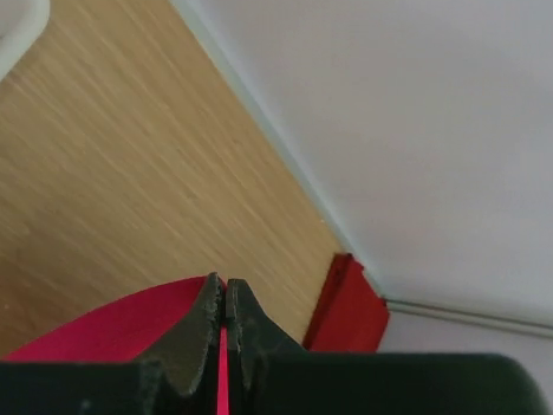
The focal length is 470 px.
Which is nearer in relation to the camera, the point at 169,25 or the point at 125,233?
the point at 125,233

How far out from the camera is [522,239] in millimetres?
740

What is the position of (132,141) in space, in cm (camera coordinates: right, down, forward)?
(-16.1, -7.4, 51.3)

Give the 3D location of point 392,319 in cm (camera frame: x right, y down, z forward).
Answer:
(26.8, 26.1, 108.8)

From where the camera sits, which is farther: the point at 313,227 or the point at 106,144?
the point at 313,227

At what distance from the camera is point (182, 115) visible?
1.876ft

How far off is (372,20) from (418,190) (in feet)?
0.985

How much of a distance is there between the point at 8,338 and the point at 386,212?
2.001 feet

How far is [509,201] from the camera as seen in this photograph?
0.680 m

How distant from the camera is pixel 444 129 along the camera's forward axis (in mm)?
612

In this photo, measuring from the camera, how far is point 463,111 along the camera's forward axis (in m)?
0.579

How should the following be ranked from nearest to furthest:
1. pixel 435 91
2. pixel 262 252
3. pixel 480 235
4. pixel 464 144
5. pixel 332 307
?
pixel 435 91 → pixel 464 144 → pixel 262 252 → pixel 480 235 → pixel 332 307

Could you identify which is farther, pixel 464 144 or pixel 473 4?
pixel 464 144

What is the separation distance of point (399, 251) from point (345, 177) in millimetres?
222

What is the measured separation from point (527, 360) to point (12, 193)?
0.938 metres

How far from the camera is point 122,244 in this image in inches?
19.77

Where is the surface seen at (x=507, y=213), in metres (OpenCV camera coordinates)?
(0.336, 0.010, 0.704)

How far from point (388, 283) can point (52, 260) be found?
2.536 ft

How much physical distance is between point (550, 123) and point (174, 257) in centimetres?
46.0

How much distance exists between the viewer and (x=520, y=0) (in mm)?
450

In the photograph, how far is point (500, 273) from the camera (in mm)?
842

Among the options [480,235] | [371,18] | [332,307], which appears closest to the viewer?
[371,18]

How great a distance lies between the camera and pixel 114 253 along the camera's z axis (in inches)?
19.44
